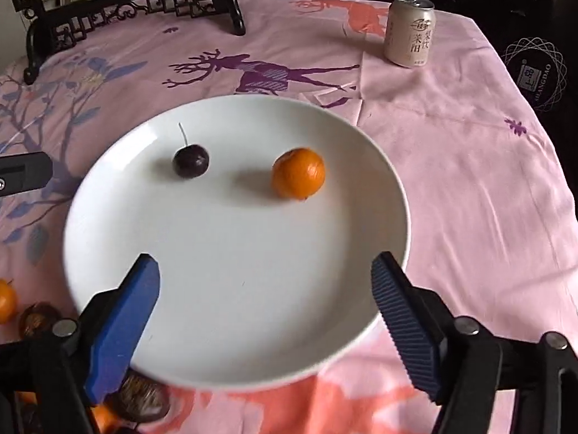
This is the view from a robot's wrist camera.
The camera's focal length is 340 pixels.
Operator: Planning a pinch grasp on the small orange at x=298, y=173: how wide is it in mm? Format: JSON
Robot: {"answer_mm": 40}
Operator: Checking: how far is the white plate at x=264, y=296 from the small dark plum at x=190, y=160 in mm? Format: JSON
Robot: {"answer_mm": 126}
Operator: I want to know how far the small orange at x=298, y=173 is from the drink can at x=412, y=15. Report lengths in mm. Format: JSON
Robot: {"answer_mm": 275}
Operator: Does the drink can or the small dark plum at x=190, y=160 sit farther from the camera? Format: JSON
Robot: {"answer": "drink can"}
